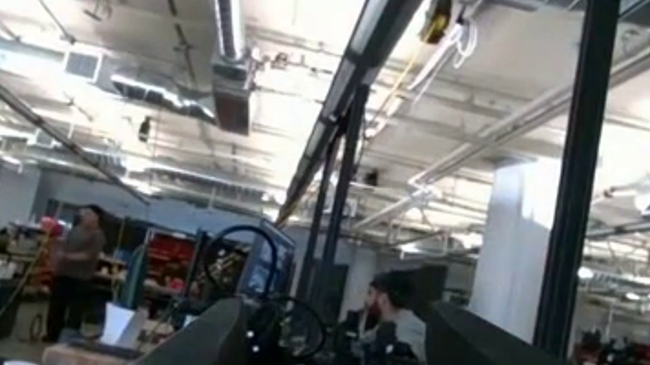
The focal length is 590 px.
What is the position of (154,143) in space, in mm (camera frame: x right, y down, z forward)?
(-1484, -336, 5094)

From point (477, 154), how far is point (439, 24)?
183.2 cm

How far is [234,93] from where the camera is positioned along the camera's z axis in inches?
156.07

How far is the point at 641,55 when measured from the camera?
2.937 m

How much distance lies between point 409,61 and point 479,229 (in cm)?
222.5

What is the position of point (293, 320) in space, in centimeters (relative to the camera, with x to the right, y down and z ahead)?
(-3.7, 15.9, 66.9)

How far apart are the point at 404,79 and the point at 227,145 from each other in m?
1.913

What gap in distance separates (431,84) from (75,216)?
2975 millimetres

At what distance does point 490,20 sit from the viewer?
315.7cm

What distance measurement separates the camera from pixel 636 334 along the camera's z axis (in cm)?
499.8

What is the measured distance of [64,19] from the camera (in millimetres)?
4004

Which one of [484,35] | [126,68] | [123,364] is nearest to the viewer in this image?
[123,364]

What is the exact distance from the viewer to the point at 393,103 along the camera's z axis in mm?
4102

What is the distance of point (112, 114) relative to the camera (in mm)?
5071

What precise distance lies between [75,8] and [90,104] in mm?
1325

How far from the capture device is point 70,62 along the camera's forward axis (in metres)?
4.352

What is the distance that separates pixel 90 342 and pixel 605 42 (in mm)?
1629

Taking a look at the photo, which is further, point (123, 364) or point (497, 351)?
point (123, 364)

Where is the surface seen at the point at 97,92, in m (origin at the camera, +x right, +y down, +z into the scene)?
(-1.912, -0.756, 4.927)

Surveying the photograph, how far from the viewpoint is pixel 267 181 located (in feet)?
16.797

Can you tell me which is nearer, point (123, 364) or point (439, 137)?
point (123, 364)

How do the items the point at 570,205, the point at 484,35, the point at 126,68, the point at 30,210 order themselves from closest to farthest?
the point at 570,205 < the point at 484,35 < the point at 126,68 < the point at 30,210

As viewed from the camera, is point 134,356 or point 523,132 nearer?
point 134,356
